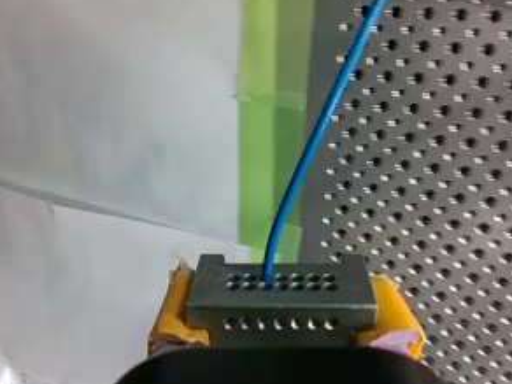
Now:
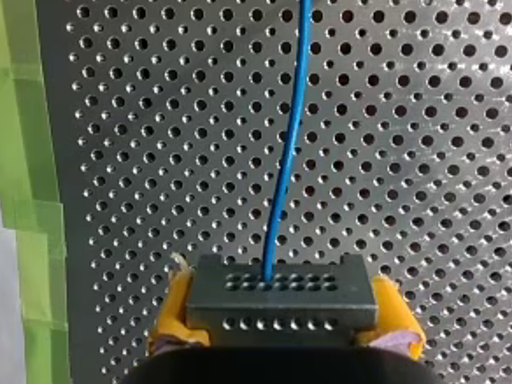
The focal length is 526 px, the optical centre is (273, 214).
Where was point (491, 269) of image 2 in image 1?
out of view
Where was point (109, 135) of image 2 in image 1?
[361, 167]
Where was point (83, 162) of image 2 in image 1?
[329, 190]
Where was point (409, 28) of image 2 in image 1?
out of view
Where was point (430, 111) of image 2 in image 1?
out of view
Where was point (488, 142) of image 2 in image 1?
out of view
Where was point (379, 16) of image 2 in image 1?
out of view
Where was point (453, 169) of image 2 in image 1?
out of view
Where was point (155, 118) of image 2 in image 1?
[414, 154]
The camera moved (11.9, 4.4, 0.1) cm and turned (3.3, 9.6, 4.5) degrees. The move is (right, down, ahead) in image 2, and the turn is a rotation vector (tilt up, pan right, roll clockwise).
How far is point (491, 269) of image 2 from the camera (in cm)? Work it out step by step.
Same point in image 1: out of view, so can't triangulate
Estimated depth ≈ 39.4 cm
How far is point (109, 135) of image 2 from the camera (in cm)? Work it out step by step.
Same point in image 1: (361, 167)
Lens distortion: small
With the camera's turn undone = (361, 167) rotated by (-3.3, -9.6, -4.5) degrees = (269, 195)
Shift in x = 269 - 109 = 160 px
Pixels from centre = 269 - 273 = -4 px
Depth = (focal length × move right - pixels from centre × move ahead) / shift = (526 × 11.9 - (-4) × 0.1) / 160 = (6259.4 - (-0.4)) / 160 = 6259.8 / 160 = 39.1 cm
